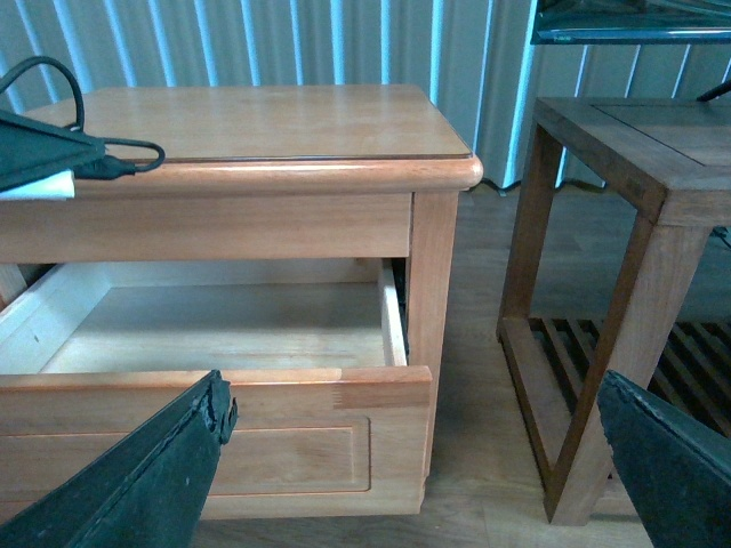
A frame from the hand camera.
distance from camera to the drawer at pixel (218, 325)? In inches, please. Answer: ~19.9 inches
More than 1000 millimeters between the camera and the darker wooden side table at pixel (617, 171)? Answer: no
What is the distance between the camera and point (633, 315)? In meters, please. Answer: ~0.423 meters
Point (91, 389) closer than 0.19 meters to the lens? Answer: no
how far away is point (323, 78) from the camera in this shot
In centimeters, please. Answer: ~150.2 centimeters
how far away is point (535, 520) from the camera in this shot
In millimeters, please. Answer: ~611 millimeters
